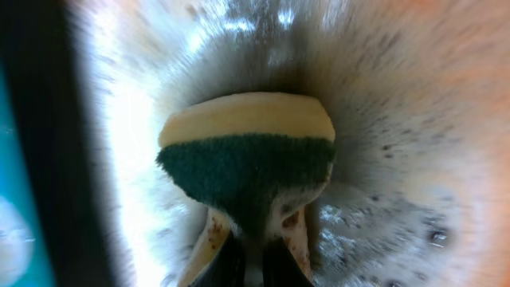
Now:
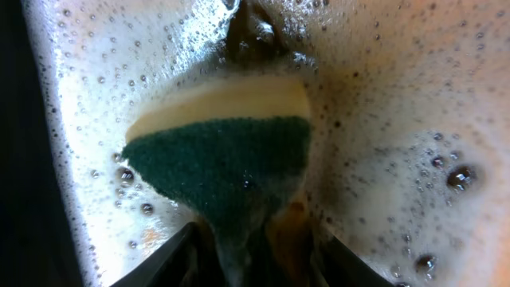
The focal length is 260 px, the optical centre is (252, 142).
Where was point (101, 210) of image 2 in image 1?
[140, 225]
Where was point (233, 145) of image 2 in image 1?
moved
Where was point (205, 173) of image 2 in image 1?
moved
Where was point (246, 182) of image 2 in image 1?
moved
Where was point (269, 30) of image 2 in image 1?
moved
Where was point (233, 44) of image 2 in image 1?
moved
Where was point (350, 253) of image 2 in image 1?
on the gripper
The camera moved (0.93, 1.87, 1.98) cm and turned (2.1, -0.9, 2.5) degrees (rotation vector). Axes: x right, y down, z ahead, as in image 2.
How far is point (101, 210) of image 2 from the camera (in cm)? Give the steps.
Same point in image 1: (140, 225)
Lens distortion: small
Without the rotation = (140, 225) rotated by (-2.1, 0.9, -2.5) degrees = (147, 240)
Disparity in x = 147 - 101 = 46 px
Pixels from centre = 147 - 252 = -105 px
Depth = (focal length · move right - pixels from centre · move ahead) / disparity = (260 · 0.93 - (-105) · 1.98) / 46 = (241.8 - (-207.9)) / 46 = 449.7 / 46 = 9.8 cm
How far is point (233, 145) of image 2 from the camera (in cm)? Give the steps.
Same point in image 1: it moved, so can't triangulate
Estimated depth ≈ 6.8 cm
